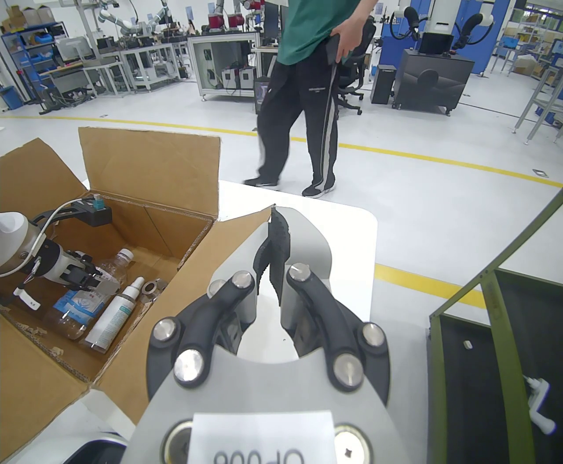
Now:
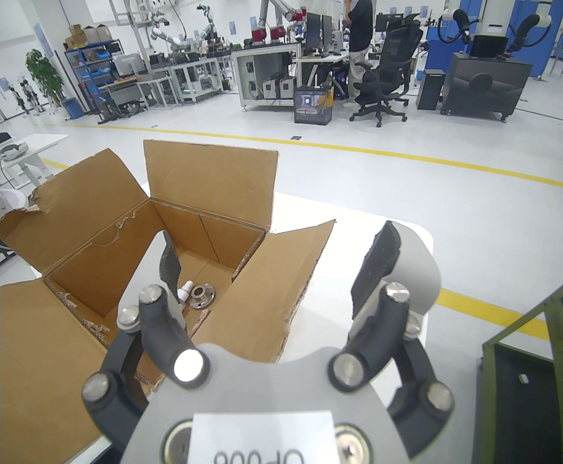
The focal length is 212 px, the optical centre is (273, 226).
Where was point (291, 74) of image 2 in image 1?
[251, 63]
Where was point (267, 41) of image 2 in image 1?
[225, 28]
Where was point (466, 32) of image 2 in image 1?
[415, 29]
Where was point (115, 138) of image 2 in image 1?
[58, 129]
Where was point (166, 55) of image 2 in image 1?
[116, 39]
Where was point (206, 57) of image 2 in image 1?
[161, 42]
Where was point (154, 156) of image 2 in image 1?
[91, 145]
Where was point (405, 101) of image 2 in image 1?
[360, 95]
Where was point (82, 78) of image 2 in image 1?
[21, 64]
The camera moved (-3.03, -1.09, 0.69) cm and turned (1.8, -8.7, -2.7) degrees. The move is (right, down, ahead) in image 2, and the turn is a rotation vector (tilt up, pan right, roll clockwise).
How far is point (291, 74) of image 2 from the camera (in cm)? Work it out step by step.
In image 1: (251, 63)
Lens distortion: too large to triangulate
Estimated depth ≈ 324.1 cm
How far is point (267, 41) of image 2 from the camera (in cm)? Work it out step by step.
In image 1: (225, 28)
Lens distortion: too large to triangulate
Estimated depth ≈ 326.3 cm
